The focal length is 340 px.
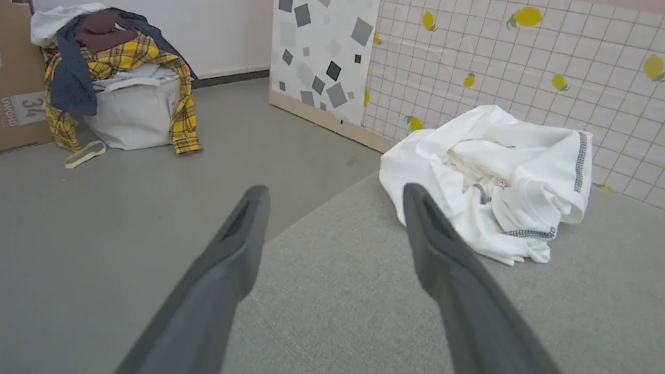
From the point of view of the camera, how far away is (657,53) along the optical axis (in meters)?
0.756

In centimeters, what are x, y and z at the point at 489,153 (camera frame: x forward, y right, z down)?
(40.5, 18.7, -4.0)

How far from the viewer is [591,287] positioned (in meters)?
0.326

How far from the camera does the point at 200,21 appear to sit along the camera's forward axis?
1.600m

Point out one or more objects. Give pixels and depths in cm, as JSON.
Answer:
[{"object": "white bag", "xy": [132, 117], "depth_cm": 111.9}]

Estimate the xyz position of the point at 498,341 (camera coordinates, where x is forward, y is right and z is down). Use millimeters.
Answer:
(64, 30, 28)

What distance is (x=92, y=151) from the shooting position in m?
1.157

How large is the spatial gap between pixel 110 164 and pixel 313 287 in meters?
1.107

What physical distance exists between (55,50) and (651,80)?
165.2 cm

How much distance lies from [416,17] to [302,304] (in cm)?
104.2

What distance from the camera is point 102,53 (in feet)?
3.214

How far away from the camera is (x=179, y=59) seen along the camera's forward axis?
44.67 inches

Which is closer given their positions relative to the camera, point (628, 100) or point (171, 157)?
point (628, 100)

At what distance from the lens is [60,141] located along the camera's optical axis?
3.703 feet

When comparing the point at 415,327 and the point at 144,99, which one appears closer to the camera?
the point at 415,327

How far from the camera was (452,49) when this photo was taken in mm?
1033

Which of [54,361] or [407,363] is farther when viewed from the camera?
[54,361]

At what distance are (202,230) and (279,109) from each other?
89.7cm
